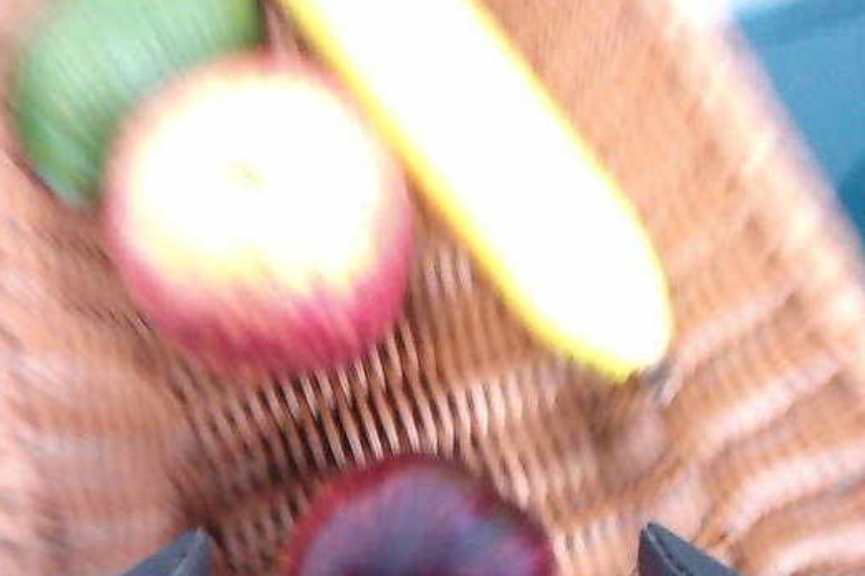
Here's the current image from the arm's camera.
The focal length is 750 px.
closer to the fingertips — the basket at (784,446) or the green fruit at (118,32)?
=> the basket
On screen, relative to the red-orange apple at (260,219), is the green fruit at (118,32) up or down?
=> up
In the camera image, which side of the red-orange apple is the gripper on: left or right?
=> right
